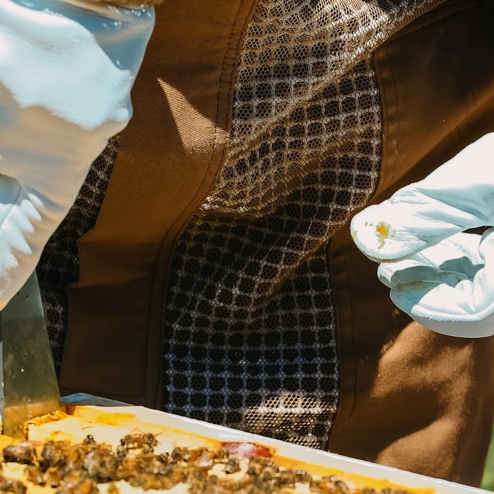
The actual distance between the white leather glove at 23,106 and the metal hive tool blade at 25,361 is close to 159 millimeters.
